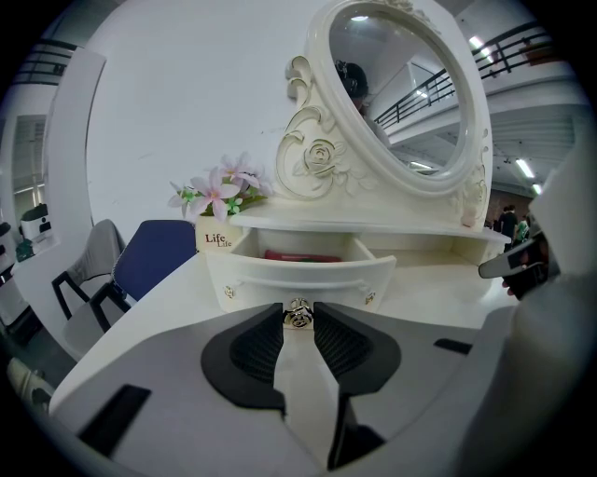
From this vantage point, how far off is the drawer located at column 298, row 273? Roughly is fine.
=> 4 inches
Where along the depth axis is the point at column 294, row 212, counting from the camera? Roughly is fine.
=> 8 inches
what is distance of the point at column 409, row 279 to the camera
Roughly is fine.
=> 8 inches
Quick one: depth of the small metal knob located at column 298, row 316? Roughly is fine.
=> 4 inches
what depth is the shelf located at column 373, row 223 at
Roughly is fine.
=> 6 inches
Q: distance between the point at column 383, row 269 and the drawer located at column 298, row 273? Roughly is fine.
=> 3 inches
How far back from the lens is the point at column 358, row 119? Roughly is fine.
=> 8 inches
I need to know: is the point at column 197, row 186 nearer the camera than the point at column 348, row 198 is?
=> yes
